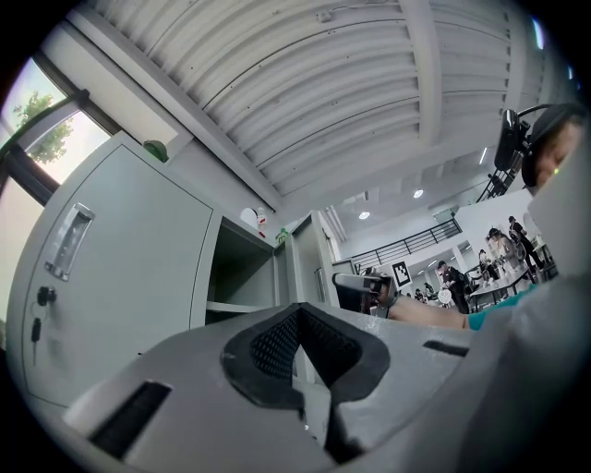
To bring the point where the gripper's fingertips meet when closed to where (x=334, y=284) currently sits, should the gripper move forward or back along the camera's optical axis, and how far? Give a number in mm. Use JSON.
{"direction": "forward", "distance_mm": 160}

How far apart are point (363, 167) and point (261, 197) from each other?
1.12 meters

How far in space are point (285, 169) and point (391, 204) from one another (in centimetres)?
543.6

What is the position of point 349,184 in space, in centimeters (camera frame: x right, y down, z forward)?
(53.9, -53.0, 133.4)

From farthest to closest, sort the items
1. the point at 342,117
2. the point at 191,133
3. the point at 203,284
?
the point at 342,117, the point at 191,133, the point at 203,284

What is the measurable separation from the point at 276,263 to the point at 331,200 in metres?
1.20

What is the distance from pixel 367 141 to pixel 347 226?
17.287 feet

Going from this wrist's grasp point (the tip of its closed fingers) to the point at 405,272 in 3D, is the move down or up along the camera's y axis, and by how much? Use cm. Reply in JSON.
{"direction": "down", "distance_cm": 3.3}

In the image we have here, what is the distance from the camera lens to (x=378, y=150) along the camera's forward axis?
1248 millimetres

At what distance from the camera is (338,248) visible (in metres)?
6.60

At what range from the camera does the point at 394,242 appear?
553.4 centimetres

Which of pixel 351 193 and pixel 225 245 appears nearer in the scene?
pixel 225 245

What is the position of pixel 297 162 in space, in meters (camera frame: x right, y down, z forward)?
(0.010, -0.766, 1.348)

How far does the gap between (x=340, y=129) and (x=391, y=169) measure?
65.4 cm

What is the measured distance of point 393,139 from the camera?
3.729ft

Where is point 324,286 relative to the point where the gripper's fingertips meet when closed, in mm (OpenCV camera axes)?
(48, 51, 162)

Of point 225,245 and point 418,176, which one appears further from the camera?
point 418,176

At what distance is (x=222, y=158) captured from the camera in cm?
99.9

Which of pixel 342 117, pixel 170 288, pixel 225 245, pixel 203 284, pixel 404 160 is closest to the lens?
pixel 170 288

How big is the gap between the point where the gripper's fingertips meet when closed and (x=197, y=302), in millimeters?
234

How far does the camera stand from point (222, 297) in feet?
1.95

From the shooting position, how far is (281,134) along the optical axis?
1.09m

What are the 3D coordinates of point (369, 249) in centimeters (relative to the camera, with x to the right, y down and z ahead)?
(341.0, 65.5, 608.2)

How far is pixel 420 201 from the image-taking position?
4.89 meters

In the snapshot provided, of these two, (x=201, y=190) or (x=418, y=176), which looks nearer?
(x=201, y=190)

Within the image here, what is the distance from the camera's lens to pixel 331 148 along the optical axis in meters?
1.24

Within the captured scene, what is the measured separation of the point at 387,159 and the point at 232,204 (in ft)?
5.11
